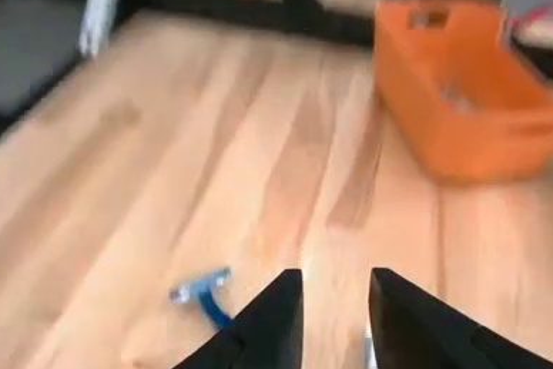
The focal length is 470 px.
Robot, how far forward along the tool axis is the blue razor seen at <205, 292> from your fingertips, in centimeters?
16.6 centimeters.
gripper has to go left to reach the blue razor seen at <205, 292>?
Yes.
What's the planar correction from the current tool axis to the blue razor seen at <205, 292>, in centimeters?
Left 7.1 centimeters, down 9.4 centimeters.
